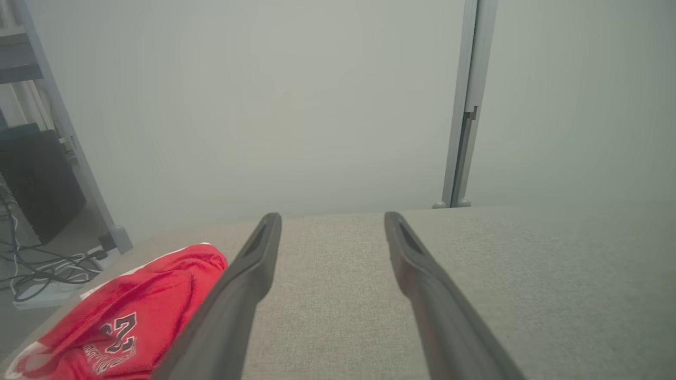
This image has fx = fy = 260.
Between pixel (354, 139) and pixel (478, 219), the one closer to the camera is pixel (478, 219).
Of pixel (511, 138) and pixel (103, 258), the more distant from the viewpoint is pixel (103, 258).
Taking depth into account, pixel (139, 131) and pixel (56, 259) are 33.4 in apart.
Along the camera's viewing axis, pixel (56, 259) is 39.4 in out.
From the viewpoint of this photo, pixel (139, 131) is 25.5 in away.
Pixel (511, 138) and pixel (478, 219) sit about 16.4 in from each other.
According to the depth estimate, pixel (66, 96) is 23.6 in from the camera.
